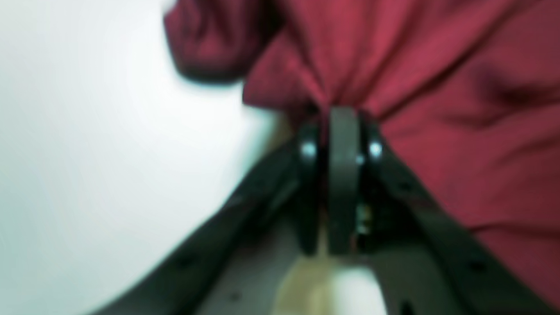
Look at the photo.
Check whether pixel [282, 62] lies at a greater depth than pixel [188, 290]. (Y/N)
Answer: Y.
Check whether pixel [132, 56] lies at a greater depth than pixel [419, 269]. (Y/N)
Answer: Y.
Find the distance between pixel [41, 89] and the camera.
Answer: 150 mm.
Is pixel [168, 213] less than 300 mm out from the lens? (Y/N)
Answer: Y.
